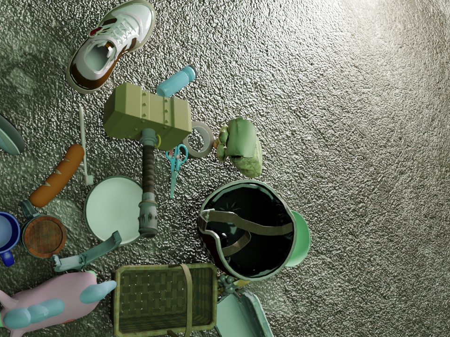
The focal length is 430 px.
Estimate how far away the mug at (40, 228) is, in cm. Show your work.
Edges: (29, 200), (29, 253)
True span ≈ 10.5 cm
Span in the image = 253 − 200 = 53 px
Depth = focal length × true span / span in the image = 430 × 10.5 / 53 = 85.2 cm
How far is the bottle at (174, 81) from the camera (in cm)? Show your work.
Edges: (157, 94), (195, 69)
True span ≈ 11.6 cm
Span in the image = √((195 − 157)² + (94 − 69)²) = 45 px
Depth = focal length × true span / span in the image = 430 × 11.6 / 45 = 110.8 cm
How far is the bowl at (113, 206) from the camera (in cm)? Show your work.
Edges: (120, 175), (120, 245)
True span ≈ 15.6 cm
Span in the image = 245 − 175 = 70 px
Depth = focal length × true span / span in the image = 430 × 15.6 / 70 = 95.8 cm
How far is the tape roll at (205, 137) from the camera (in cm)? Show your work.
Edges: (197, 120), (197, 158)
True span ≈ 9.6 cm
Span in the image = 158 − 120 = 38 px
Depth = focal length × true span / span in the image = 430 × 9.6 / 38 = 108.6 cm
